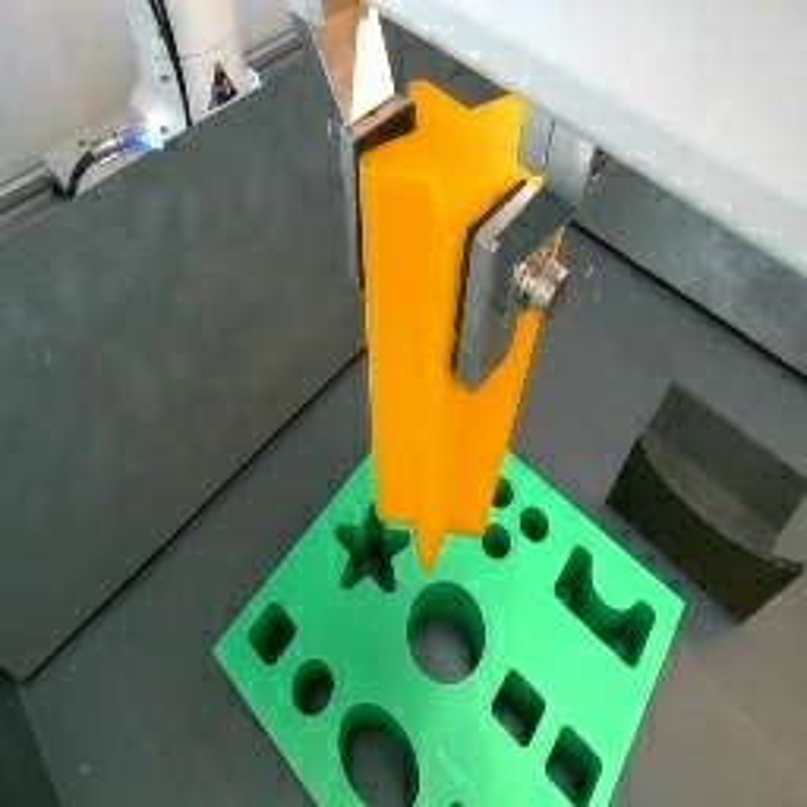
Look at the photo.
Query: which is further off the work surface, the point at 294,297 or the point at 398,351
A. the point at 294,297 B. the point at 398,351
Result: B
